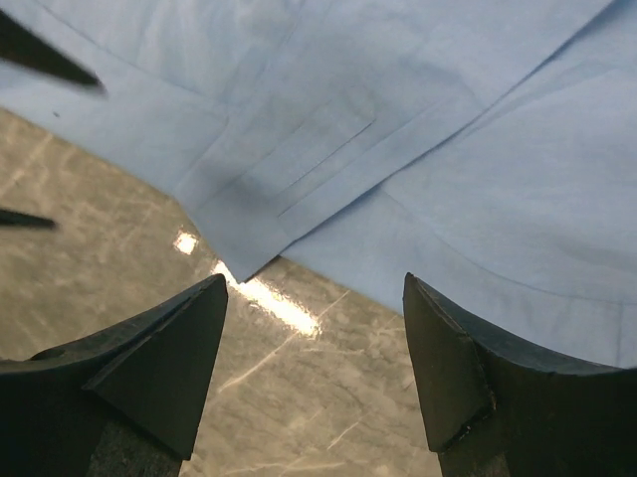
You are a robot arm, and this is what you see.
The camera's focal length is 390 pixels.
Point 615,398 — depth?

The camera is 4.3 cm from point 615,398.

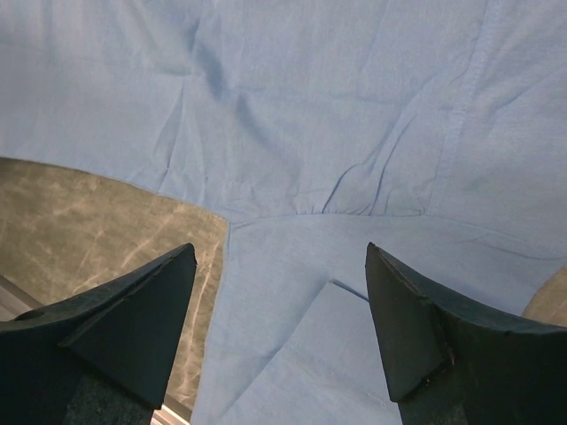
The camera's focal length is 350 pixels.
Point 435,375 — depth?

The camera is 7.6 cm from point 435,375.

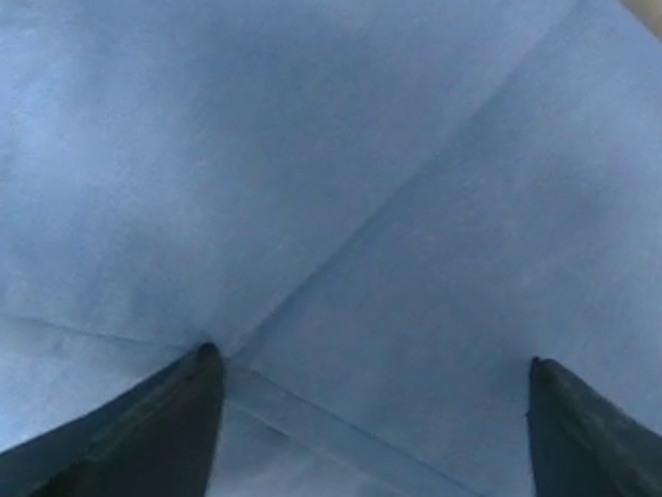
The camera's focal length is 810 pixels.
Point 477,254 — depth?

The camera is 14.1 cm from point 477,254.

